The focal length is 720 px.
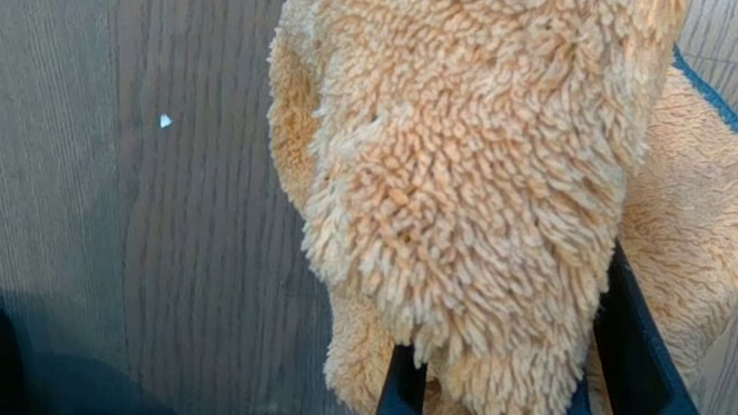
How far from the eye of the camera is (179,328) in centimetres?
51.1

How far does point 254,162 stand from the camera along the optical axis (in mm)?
454

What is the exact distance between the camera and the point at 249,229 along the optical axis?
0.473 meters

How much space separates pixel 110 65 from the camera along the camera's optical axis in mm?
439

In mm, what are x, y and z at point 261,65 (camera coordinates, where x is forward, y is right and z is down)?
(427, -63, -83)

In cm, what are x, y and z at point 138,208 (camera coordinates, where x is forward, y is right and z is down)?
(47.6, -14.7, 0.0)

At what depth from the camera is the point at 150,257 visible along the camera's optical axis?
490mm

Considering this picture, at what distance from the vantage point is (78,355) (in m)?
0.530

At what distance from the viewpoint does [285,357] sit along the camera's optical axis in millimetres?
511

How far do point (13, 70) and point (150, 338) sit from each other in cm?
19.5

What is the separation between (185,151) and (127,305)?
0.412ft

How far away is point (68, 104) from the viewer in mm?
453

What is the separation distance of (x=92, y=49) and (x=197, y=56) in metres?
0.061

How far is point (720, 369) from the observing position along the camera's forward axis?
466mm

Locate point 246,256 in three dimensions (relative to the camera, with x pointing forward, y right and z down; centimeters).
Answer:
(48.1, -8.1, 3.2)
